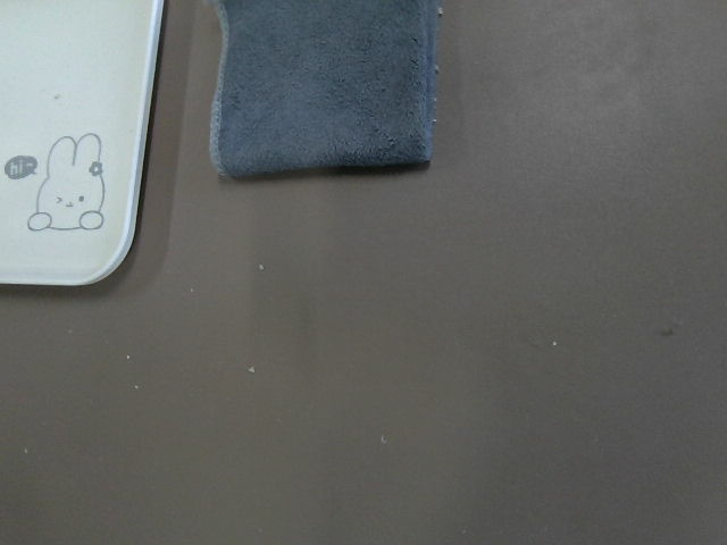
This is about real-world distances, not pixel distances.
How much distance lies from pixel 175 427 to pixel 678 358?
0.254 m

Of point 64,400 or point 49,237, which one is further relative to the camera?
point 49,237

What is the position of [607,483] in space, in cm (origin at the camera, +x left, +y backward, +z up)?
(-10.5, -22.8, -9.2)

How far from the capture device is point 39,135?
353mm

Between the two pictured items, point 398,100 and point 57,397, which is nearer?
point 398,100

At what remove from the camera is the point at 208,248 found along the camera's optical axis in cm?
30.3

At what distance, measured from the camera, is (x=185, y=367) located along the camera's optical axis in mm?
295

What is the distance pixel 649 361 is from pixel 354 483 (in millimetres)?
148

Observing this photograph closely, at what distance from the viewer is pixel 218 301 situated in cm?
29.6

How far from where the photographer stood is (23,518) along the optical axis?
31.0 cm

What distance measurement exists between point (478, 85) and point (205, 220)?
0.170 meters

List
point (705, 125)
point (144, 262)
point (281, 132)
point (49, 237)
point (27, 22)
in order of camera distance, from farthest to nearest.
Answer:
point (27, 22) > point (49, 237) > point (144, 262) > point (281, 132) > point (705, 125)

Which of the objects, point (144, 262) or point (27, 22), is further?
point (27, 22)

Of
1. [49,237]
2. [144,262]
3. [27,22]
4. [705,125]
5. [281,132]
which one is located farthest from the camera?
[27,22]

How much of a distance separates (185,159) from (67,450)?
0.186 meters

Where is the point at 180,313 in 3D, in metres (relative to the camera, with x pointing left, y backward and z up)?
(0.106, -0.302, -0.025)

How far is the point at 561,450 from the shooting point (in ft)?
0.770

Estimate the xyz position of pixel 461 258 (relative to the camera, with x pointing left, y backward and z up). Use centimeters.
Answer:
(-4.8, -26.1, 0.6)

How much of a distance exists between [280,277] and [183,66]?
154 millimetres

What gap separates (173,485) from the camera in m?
0.286

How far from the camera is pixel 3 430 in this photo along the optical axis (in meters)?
0.324

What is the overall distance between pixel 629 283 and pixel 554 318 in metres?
0.036

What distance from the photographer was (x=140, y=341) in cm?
30.7
